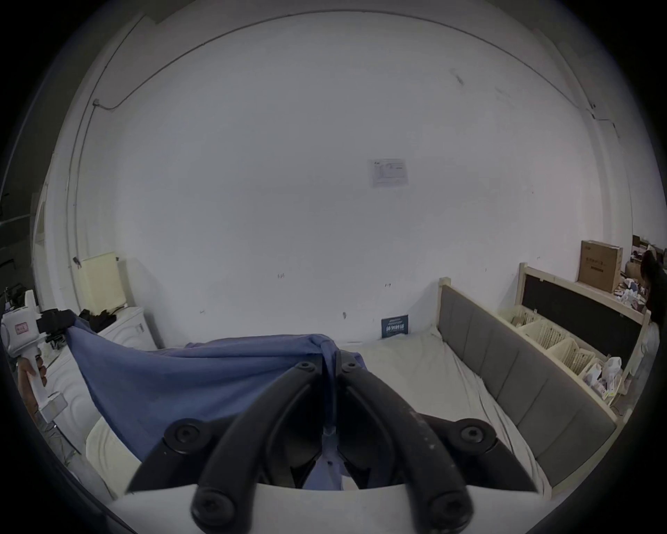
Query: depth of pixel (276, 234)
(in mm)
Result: Roughly 1064 mm.
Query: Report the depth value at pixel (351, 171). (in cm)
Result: About 99.6 cm from the camera.
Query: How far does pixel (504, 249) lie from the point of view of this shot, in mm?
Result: It's 1080 mm away.
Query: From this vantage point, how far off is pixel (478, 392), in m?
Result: That's 0.534 m.
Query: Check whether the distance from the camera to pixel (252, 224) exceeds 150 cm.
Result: No
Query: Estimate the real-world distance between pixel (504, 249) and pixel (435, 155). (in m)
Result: Somewhere around 0.842 m.
